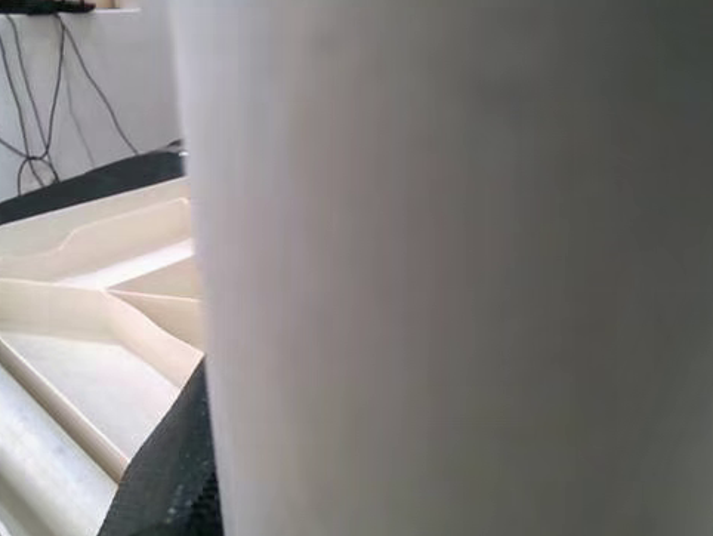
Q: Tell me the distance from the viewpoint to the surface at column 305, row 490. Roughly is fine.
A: The surface at column 305, row 490 sits about 6cm away.
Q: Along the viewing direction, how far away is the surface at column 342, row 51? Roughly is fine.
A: Its depth is about 5cm.
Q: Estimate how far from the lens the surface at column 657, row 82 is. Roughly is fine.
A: Maybe 5cm.
